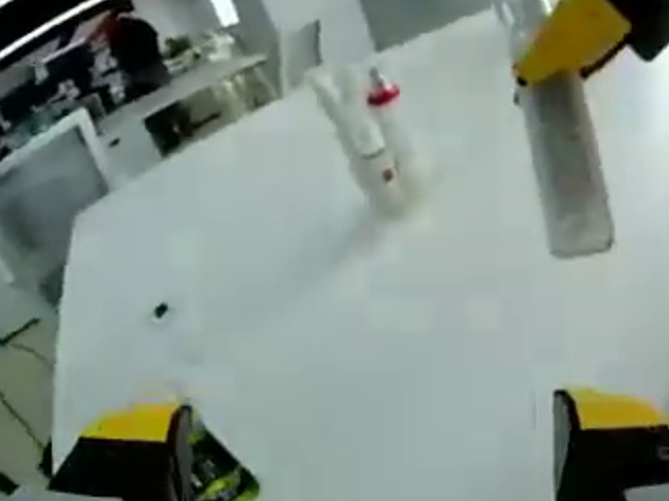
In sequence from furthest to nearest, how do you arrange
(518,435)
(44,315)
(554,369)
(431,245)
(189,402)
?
(44,315), (431,245), (189,402), (554,369), (518,435)

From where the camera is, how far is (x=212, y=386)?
37.8cm

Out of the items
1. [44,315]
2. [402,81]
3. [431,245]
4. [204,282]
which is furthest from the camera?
[44,315]

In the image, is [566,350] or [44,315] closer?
[566,350]

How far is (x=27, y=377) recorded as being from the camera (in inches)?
72.95

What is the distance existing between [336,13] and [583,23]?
3.081 meters

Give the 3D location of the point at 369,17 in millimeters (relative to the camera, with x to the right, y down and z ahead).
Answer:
(285, -2054, 3497)

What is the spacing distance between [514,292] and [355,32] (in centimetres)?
301.9

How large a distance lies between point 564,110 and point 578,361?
0.645 feet

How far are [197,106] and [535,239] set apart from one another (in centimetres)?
429.9

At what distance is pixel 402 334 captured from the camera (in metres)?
0.352

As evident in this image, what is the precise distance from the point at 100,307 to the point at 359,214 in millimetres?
393

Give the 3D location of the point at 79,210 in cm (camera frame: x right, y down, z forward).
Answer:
(-73.3, -9.4, 110.6)

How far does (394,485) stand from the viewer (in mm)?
250

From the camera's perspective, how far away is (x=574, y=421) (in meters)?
0.086

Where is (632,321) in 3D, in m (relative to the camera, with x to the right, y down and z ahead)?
(0.217, 0.060, 0.267)

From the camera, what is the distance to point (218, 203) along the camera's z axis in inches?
27.91

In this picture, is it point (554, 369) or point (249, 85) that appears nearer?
point (554, 369)

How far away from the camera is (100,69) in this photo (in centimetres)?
404.4

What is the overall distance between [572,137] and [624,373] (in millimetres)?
190

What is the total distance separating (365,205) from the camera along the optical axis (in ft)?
1.765

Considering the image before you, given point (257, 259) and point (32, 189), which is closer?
point (257, 259)

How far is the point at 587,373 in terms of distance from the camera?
256 mm
